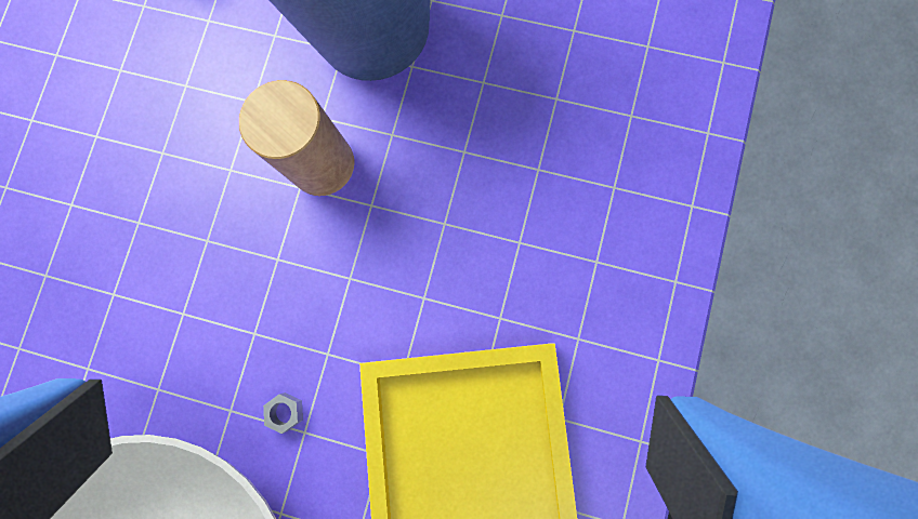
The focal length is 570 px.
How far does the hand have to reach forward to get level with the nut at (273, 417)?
The nut at (273, 417): 15.4 cm.
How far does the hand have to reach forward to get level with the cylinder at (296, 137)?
The cylinder at (296, 137): 15.0 cm.
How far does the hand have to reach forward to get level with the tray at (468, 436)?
The tray at (468, 436): 14.6 cm.
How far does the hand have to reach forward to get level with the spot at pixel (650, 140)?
The spot at pixel (650, 140): 20.2 cm.
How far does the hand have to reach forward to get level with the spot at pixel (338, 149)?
The spot at pixel (338, 149): 18.0 cm.
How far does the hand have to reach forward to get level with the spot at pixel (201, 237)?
The spot at pixel (201, 237): 19.8 cm.
